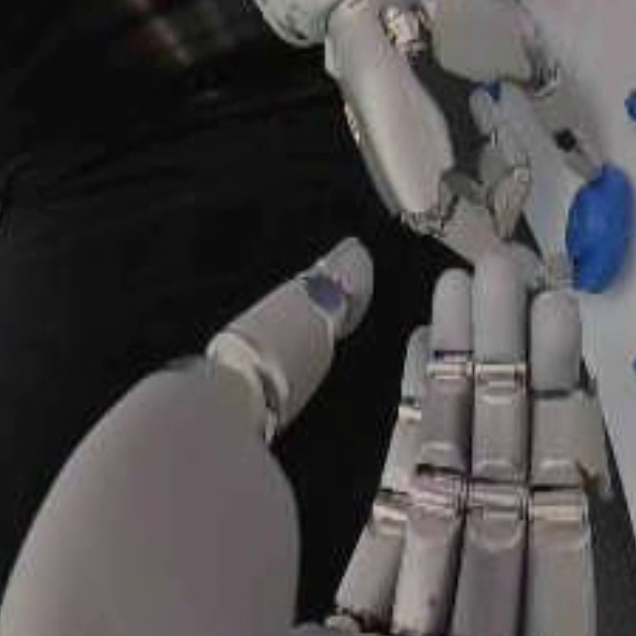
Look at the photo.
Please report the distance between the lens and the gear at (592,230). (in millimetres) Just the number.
183
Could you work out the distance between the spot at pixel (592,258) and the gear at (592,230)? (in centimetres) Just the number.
1.3
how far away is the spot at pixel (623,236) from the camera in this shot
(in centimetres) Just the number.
17.5
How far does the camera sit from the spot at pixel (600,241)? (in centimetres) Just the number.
18.0
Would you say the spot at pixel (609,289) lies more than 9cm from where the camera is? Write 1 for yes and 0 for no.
1
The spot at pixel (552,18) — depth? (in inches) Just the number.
8.3
